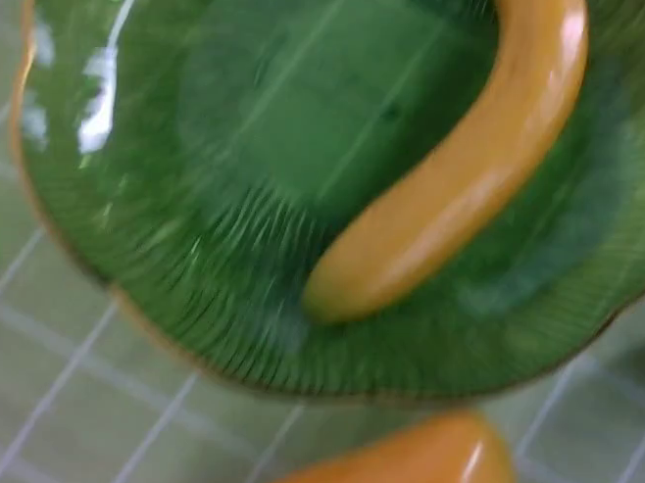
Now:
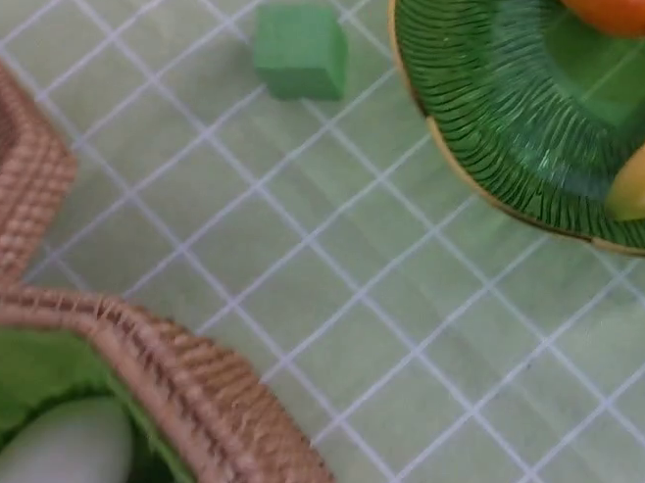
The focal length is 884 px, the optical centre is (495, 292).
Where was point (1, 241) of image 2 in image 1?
out of view
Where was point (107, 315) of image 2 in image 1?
out of view
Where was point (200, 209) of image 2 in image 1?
out of view
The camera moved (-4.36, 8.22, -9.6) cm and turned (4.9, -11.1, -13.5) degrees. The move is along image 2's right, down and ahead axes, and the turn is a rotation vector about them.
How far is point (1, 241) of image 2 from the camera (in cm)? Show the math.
Match in image 1: out of view, so can't triangulate
Depth by eye ≈ 33.7 cm
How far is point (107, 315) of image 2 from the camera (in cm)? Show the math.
Match in image 1: out of view, so can't triangulate
Depth by eye ≈ 29.6 cm
